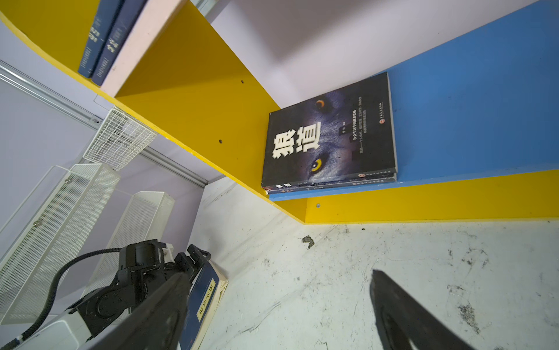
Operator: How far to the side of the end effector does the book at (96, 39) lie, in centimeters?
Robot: Maybe 13.4cm to the left.
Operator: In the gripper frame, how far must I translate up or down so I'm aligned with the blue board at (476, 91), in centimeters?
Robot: You'd move 6.0cm up.
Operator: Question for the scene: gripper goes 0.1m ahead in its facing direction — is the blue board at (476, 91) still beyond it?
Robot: yes
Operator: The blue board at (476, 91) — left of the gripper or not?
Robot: no
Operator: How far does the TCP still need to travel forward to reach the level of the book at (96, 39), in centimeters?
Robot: Still 11.3cm.
